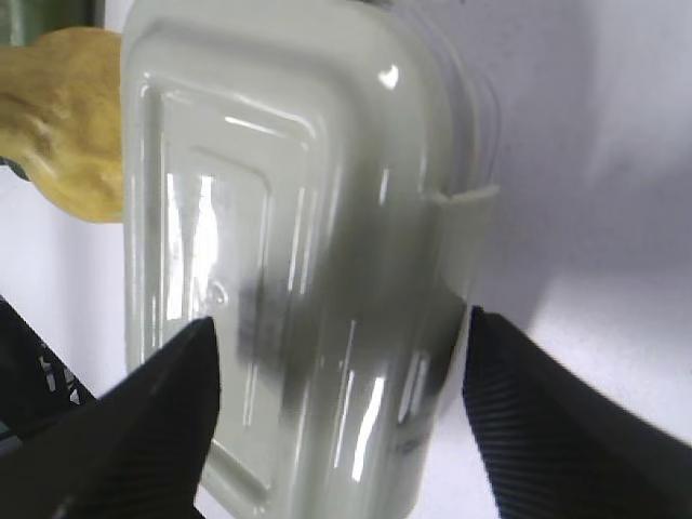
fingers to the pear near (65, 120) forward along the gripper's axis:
8.8 centimeters
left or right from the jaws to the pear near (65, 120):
left
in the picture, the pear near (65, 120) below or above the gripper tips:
above
